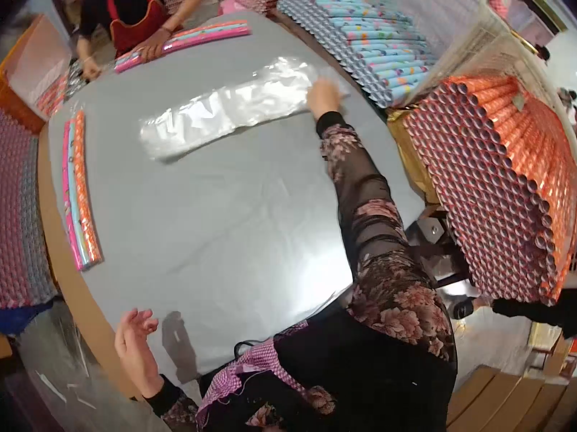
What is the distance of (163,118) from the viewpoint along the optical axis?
43.9 cm

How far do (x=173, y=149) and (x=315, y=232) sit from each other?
362 millimetres

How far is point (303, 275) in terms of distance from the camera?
1.480ft

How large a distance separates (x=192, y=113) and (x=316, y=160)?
12.37 inches

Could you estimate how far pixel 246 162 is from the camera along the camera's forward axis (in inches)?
18.03

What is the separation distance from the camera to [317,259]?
1.518 ft

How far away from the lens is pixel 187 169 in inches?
16.92

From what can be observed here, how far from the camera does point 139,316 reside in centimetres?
28.9

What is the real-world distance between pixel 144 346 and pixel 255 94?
59.3cm

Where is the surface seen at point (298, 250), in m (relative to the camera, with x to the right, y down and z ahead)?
(0.021, 0.072, 0.456)

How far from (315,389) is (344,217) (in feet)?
0.789

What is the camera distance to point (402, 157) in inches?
19.80

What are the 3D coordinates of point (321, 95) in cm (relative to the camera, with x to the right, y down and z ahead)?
(7.0, -25.7, 42.2)

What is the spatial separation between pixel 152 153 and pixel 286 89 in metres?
0.348

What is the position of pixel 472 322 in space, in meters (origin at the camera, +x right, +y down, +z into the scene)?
(1.138, 0.671, 0.899)

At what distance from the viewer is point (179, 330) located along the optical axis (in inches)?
14.86

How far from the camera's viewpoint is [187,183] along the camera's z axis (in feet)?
1.404
